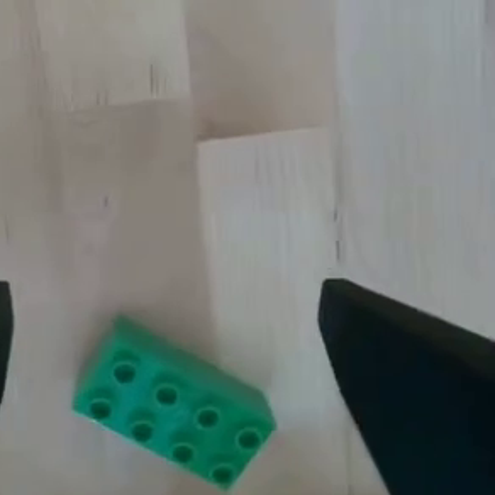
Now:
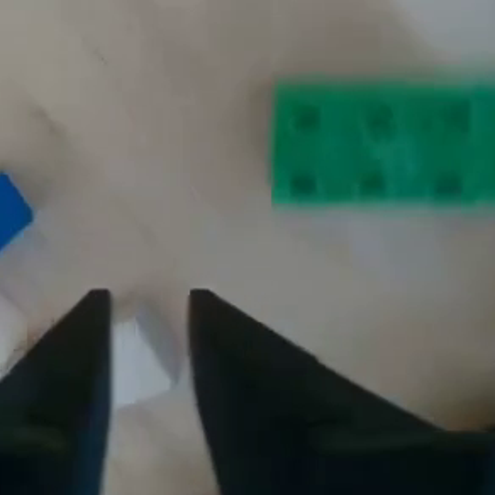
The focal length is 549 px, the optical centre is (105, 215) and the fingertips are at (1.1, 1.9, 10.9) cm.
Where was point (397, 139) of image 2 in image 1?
[173, 406]
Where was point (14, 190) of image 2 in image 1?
out of view
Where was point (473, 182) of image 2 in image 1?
[197, 459]
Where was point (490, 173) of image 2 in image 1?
[208, 459]
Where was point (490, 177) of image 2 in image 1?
[207, 461]
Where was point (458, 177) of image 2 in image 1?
[191, 452]
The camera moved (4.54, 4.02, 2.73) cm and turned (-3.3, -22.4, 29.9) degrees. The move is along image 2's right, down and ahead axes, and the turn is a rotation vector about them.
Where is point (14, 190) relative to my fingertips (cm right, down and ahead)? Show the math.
Same point in image 1: out of view, so can't triangulate
Depth ≈ 18.2 cm
Right of the camera = (x - centre x) * depth / focal length = (14 - 105) * 18.2 / 549 = -3.0 cm
Down from the camera = (y - centre y) * depth / focal length = (190 - 215) * 18.2 / 549 = -0.8 cm
From the fingertips = (right, down, depth) - fingertips = (-3.0, -0.8, 18.2) - (1.1, 1.9, 10.9) = (-4.1, -2.7, 7.3) cm
Between the fingers? no
